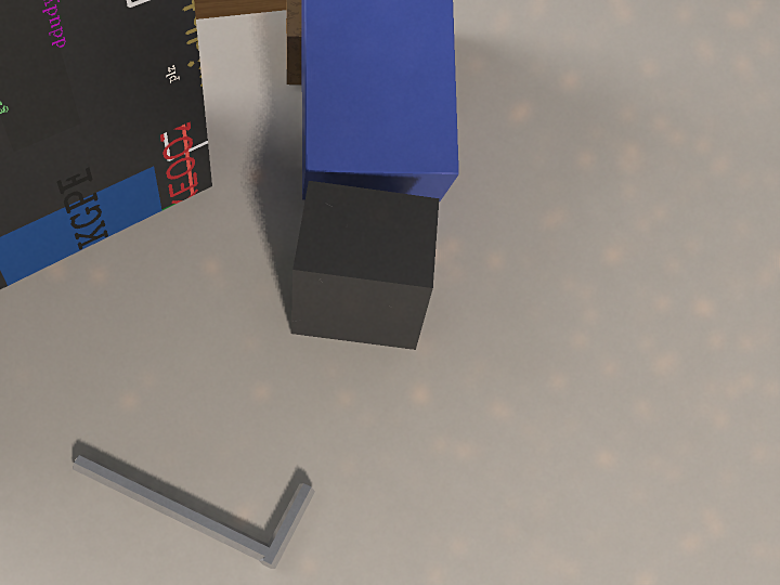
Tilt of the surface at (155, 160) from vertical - 0°
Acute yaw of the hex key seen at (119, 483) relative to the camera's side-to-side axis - 24°
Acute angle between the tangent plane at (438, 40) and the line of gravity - 67°
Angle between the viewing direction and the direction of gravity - 33°
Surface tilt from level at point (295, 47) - 90°
